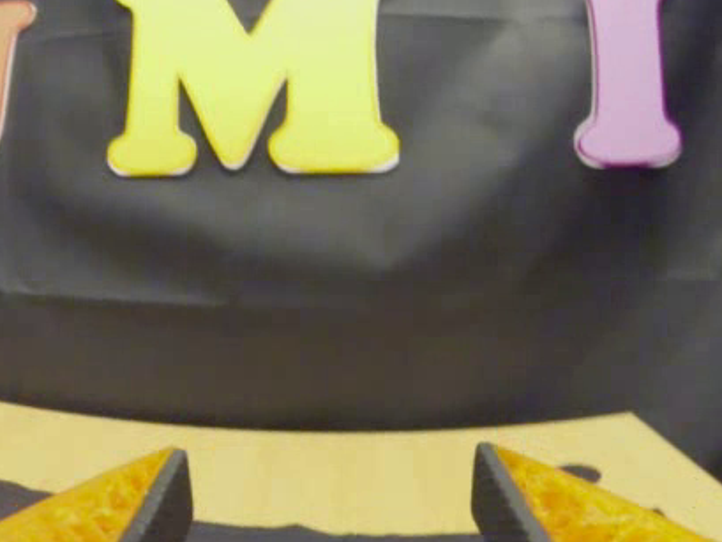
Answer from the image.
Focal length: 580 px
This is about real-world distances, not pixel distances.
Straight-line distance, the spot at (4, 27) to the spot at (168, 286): 0.585 metres.
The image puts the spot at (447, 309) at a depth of 0.785 metres.
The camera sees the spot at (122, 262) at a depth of 0.758 metres.
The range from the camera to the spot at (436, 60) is 0.746 metres.
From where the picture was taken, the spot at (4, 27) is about 0.736 metres away.
